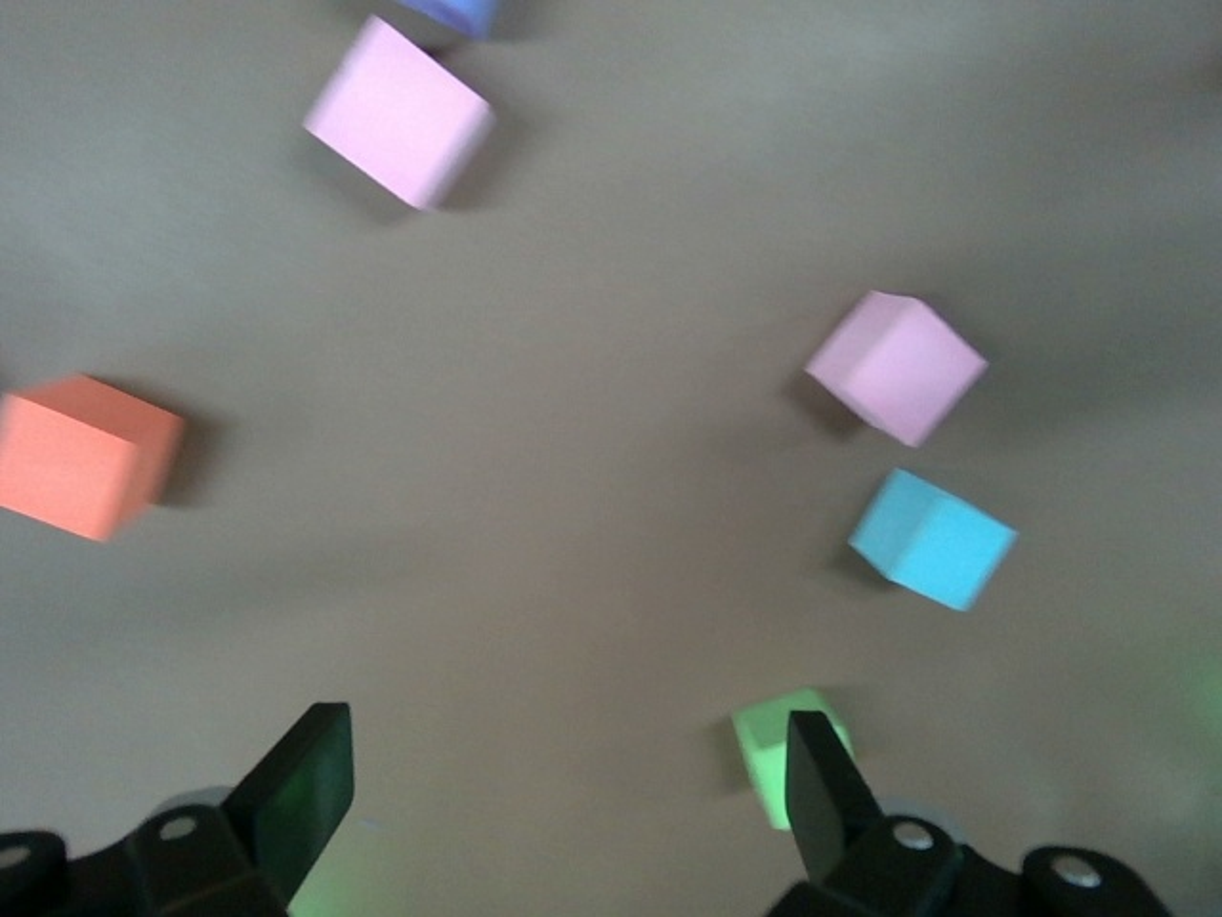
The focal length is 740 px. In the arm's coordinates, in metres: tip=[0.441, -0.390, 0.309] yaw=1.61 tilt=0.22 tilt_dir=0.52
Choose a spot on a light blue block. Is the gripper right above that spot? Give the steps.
Light blue block: pixel (923, 535)
Spot straight below the gripper: (547, 426)
Offset right in the image ~ 0.226 m
Offset up in the image ~ -0.065 m
Image right, in the arm's axes = (cos(yaw), sin(yaw)) = (cos(1.61), sin(1.61)) = (-0.039, 0.999)
Image up, in the arm's axes = (-sin(yaw), cos(yaw)) = (-0.999, -0.039)
Move = offset right * image right + offset up * image up = 0.226 * (-0.039, 0.999) + (-0.065) * (-0.999, -0.039) = (0.056, 0.228) m
Goal = tip + move = (0.441, -0.390) + (0.056, 0.228) = (0.497, -0.162) m
Distance to move = sqrt(0.056**2 + 0.228**2) = 0.235 m
Lined up (within 0.02 m)? 0.235 >= 0.02, so no
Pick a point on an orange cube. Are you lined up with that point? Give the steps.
Orange cube: pixel (86, 449)
Spot straight below the gripper: (547, 426)
Offset right in the image ~ -0.242 m
Offset up in the image ~ 0.011 m, ignoring height (the point only appears below the landing spot because of the viewpoint)
Image right, in the arm's axes = (cos(yaw), sin(yaw)) = (cos(1.61), sin(1.61)) = (-0.039, 0.999)
Image up, in the arm's axes = (-sin(yaw), cos(yaw)) = (-0.999, -0.039)
Move = offset right * image right + offset up * image up = -0.242 * (-0.039, 0.999) + 0.011 * (-0.999, -0.039) = (-0.002, -0.242) m
Goal = tip + move = (0.441, -0.390) + (-0.002, -0.242) = (0.439, -0.632) m
Distance to move = sqrt((-0.002)**2 + (-0.242)**2) = 0.242 m
Lined up (within 0.02 m)? 0.242 >= 0.02, so no
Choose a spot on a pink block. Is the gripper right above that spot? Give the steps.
Pink block: pixel (392, 113)
Spot straight below the gripper: (547, 426)
Offset right in the image ~ -0.066 m
Offset up in the image ~ 0.171 m
Image right, in the arm's axes = (cos(yaw), sin(yaw)) = (cos(1.61), sin(1.61)) = (-0.039, 0.999)
Image up, in the arm's axes = (-sin(yaw), cos(yaw)) = (-0.999, -0.039)
Move = offset right * image right + offset up * image up = -0.066 * (-0.039, 0.999) + 0.171 * (-0.999, -0.039) = (-0.168, -0.073) m
Goal = tip + move = (0.441, -0.390) + (-0.168, -0.073) = (0.273, -0.463) m
Distance to move = sqrt((-0.168)**2 + (-0.073)**2) = 0.183 m
Lined up (within 0.02 m)? 0.183 >= 0.02, so no
